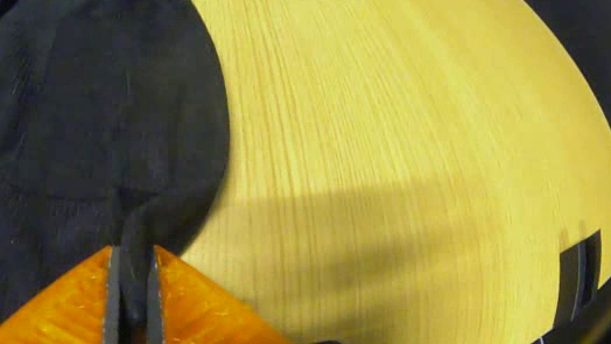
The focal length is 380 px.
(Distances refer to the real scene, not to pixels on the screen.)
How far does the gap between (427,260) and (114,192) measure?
0.17 m

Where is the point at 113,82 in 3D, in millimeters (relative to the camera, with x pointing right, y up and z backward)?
(-104, 57, -187)

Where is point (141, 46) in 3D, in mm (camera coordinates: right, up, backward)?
(-96, 89, -208)

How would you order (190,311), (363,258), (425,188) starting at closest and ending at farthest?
1. (190,311)
2. (363,258)
3. (425,188)

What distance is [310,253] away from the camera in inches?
7.08

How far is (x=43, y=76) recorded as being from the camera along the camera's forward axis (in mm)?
173

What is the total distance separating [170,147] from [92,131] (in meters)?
0.04

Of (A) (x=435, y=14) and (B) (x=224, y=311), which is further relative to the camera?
(A) (x=435, y=14)

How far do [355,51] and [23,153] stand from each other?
0.24 m

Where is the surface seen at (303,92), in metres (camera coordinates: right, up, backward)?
(0.001, 0.056, -0.243)

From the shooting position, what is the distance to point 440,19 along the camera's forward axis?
1.223 ft

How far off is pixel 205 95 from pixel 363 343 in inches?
6.64

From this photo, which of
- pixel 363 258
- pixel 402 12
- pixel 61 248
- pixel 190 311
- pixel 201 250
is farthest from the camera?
pixel 402 12

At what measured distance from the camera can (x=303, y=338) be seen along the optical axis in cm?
15.7

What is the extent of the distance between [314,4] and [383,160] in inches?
6.97

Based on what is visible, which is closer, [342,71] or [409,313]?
[409,313]

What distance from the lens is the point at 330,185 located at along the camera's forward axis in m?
0.21

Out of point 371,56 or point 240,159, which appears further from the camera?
point 371,56

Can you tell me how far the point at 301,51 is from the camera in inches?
10.53

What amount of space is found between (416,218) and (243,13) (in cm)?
20.8

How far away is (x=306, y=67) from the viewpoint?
259 mm

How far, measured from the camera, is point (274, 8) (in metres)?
0.29

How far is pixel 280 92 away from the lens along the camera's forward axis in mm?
237
